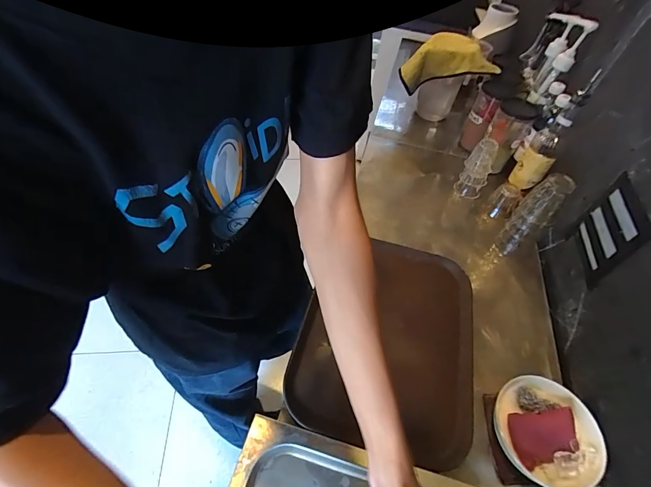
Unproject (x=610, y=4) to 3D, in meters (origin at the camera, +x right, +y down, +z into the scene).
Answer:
(0.610, -0.512, 0.737)

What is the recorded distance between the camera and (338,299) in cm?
33.4

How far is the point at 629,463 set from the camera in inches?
17.89

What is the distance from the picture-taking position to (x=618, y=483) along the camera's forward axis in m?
0.454

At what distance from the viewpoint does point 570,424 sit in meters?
0.503

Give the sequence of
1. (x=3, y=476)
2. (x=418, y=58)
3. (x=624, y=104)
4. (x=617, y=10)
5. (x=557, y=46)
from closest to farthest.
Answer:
1. (x=3, y=476)
2. (x=624, y=104)
3. (x=617, y=10)
4. (x=557, y=46)
5. (x=418, y=58)

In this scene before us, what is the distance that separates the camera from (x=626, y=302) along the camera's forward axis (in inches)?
20.58

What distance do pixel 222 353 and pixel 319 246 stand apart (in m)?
0.262

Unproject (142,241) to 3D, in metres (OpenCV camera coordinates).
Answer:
(-0.157, -0.001, 0.296)

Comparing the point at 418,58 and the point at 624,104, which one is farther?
the point at 418,58

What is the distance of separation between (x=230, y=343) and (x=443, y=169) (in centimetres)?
86.3

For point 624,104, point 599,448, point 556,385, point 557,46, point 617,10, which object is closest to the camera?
point 599,448

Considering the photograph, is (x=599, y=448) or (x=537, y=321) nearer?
(x=599, y=448)

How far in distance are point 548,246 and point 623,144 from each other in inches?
9.87

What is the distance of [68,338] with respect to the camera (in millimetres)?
303

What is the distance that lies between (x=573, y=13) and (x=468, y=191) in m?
0.499

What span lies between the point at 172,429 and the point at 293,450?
3.011ft

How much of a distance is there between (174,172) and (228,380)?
1.478 feet

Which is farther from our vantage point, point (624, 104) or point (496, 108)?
point (496, 108)

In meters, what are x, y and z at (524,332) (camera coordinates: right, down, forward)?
(0.382, 0.171, 0.661)

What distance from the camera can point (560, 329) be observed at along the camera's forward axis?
0.653 m

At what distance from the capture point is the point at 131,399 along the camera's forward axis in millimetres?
1158

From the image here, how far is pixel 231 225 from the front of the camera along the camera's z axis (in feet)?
1.282
